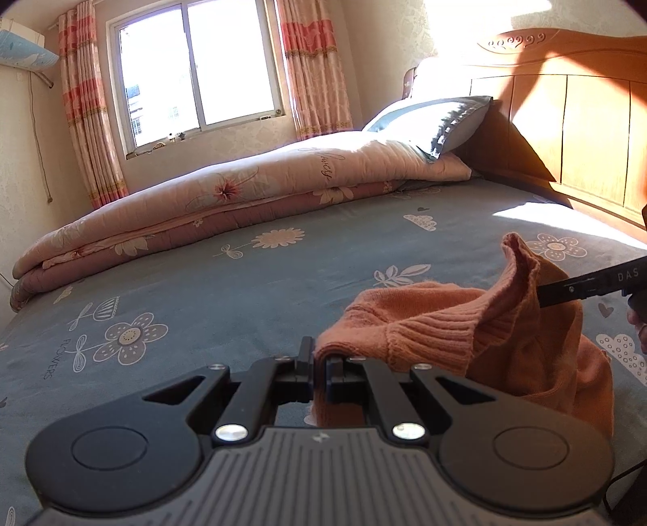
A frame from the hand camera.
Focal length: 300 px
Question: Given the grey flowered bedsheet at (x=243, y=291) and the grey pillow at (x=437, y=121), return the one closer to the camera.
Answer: The closer one is the grey flowered bedsheet.

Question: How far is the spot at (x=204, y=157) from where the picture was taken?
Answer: Around 222.2 cm.

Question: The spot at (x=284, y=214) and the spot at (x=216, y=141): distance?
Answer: Roughly 167.5 cm in a straight line.

